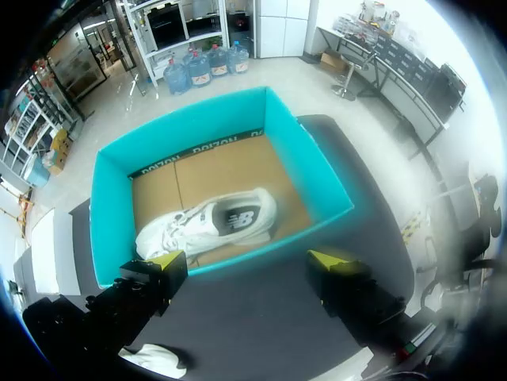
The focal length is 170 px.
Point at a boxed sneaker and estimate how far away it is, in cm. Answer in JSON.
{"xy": [210, 226], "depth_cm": 22.8}
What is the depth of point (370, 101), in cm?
171.6
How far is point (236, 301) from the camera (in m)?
0.286
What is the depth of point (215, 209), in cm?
24.6
